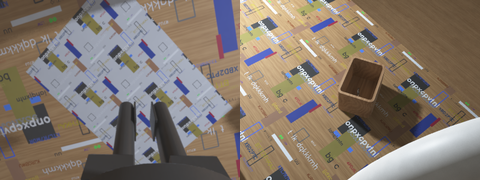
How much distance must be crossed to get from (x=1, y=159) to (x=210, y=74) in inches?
16.49

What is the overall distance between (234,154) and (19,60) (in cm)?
41.9

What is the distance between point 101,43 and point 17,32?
0.138 meters

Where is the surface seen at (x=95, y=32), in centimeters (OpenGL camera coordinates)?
(-3.9, 9.3, -22.2)

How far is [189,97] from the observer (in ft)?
0.751

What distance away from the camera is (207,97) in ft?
0.744

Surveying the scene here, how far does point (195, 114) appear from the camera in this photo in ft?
0.767

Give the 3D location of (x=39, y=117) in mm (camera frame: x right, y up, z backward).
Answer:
(-146, -51, -256)

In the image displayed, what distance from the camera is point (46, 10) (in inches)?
8.74

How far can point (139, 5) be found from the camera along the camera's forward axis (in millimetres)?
210

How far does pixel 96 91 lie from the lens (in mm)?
239

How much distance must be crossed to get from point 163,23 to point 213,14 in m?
0.079

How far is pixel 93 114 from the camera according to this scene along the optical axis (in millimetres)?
247

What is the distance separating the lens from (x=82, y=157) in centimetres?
26.5

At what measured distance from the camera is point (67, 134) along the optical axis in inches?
10.16

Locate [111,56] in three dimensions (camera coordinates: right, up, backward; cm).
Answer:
(-1.4, 5.5, -22.7)
